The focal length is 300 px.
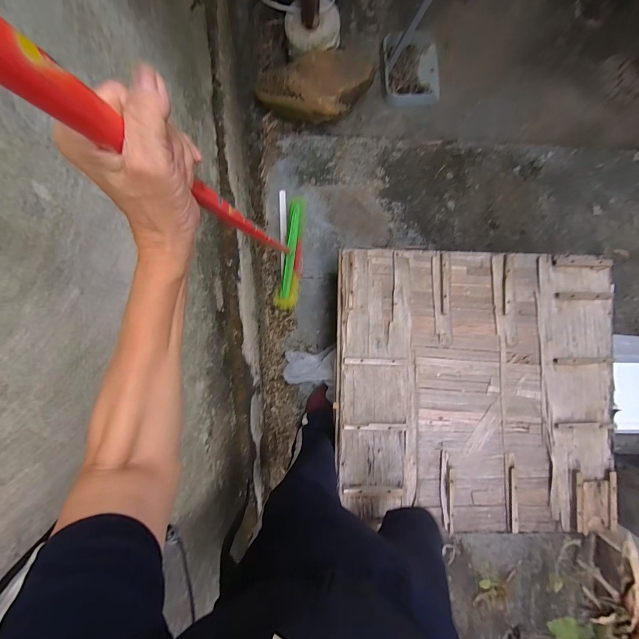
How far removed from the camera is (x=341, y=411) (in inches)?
35.87

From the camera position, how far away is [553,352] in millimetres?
944

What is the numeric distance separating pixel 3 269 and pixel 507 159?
1573mm

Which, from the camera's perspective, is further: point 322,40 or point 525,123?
point 525,123

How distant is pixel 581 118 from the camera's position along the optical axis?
53.18 inches

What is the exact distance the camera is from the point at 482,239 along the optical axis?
3.961 feet

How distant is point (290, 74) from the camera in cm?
103.0

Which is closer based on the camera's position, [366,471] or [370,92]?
[366,471]

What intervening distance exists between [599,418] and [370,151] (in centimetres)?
121.3

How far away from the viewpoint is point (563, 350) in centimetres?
94.9

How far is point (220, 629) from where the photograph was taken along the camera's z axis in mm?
190

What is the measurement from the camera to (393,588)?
31.1cm

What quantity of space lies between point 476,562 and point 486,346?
0.891 metres

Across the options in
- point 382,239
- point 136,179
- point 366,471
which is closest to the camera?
point 136,179

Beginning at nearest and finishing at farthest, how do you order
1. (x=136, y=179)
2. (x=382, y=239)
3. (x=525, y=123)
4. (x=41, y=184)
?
(x=136, y=179), (x=41, y=184), (x=382, y=239), (x=525, y=123)

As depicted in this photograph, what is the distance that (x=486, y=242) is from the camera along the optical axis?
1.206 metres

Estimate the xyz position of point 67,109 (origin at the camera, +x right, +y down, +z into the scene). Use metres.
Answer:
(-0.115, -0.096, 0.138)

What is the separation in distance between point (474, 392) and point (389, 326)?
1.078 ft

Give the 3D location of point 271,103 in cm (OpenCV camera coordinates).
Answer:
(-16.9, -76.8, 108.0)

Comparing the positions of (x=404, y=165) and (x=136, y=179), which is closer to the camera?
(x=136, y=179)

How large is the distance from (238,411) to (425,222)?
97.5 centimetres

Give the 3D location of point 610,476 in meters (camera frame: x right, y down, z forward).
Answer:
(0.880, 0.475, 0.920)

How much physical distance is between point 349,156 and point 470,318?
77.6cm
